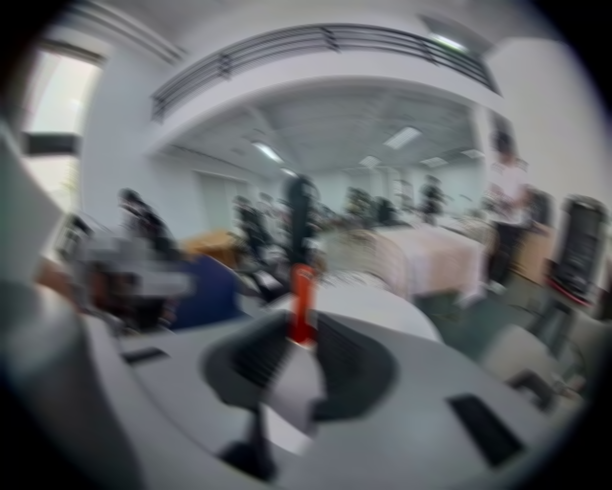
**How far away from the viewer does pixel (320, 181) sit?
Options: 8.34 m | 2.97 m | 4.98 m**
4.98 m

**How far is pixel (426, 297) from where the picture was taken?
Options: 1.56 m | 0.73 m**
0.73 m

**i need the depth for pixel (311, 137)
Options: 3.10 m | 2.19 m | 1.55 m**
3.10 m

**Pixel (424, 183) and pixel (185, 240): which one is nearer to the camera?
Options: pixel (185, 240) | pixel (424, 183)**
pixel (185, 240)

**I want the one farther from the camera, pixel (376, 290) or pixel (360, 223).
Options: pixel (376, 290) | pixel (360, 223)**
pixel (360, 223)

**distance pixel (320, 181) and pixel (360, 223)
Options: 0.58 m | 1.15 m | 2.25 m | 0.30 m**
2.25 m

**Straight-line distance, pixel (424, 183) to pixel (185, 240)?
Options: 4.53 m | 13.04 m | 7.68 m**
7.68 m

